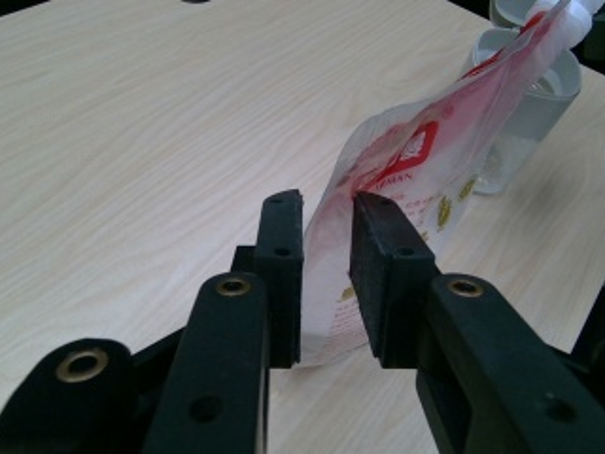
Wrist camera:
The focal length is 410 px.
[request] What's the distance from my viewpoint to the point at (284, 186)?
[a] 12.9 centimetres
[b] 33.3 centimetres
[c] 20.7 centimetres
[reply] [b] 33.3 centimetres
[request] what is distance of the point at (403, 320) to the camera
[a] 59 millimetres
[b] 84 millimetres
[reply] [b] 84 millimetres
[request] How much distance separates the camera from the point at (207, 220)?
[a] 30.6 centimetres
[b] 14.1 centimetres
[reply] [a] 30.6 centimetres
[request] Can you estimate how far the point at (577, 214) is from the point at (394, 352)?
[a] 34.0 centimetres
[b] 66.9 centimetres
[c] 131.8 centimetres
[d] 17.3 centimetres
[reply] [a] 34.0 centimetres
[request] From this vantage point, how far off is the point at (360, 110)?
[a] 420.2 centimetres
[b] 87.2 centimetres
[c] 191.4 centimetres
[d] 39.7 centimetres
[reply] [d] 39.7 centimetres
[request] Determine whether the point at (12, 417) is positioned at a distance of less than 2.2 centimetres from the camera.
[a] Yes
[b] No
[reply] [b] No
